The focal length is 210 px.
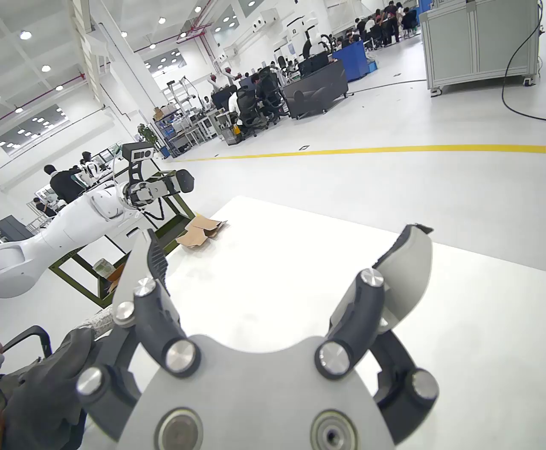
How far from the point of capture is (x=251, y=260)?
0.530 m

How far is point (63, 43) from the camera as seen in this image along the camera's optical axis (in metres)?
3.037

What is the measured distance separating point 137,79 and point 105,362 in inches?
180.22

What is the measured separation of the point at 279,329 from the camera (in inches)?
14.22

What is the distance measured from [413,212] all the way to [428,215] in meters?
0.077

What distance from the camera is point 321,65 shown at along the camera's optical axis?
2407mm

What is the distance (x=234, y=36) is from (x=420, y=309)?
21.396 feet

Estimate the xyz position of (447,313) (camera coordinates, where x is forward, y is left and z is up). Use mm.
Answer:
(266, -246, -142)

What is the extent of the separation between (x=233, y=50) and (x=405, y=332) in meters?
6.535

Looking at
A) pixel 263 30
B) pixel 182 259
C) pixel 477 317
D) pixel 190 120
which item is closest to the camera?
pixel 477 317

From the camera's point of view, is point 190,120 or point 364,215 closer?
point 364,215

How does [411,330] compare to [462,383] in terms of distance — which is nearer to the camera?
[462,383]

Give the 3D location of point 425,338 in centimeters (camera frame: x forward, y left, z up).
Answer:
(25.7, -20.8, -17.1)

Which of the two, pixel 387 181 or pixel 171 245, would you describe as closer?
pixel 171 245

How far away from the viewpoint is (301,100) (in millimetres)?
2689

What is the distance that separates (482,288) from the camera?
26.5cm

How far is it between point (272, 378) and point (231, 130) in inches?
132.44

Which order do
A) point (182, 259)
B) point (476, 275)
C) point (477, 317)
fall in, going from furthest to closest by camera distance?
point (182, 259) → point (476, 275) → point (477, 317)

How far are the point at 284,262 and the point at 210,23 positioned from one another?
6484 millimetres

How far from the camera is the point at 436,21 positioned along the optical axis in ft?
4.340

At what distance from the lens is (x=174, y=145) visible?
3.736m

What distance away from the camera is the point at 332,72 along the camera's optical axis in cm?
241.9

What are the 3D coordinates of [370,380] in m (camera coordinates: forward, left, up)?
(0.251, -0.130, -0.222)
